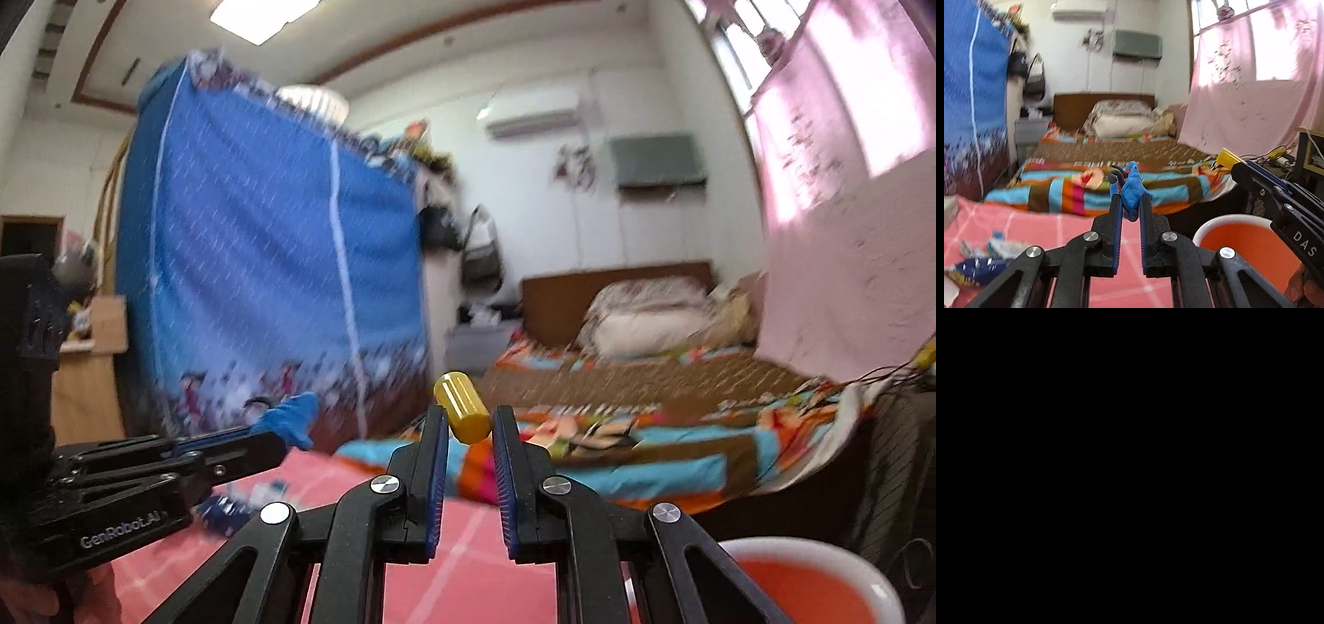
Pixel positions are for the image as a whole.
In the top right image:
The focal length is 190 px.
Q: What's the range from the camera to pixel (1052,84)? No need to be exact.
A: 2.27 metres
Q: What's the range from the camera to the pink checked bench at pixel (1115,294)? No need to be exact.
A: 0.18 metres
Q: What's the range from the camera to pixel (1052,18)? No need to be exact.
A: 2.01 metres
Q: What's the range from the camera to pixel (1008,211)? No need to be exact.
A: 0.32 metres
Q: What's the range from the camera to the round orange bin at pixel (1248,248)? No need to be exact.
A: 0.37 metres
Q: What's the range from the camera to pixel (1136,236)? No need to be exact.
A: 0.30 metres
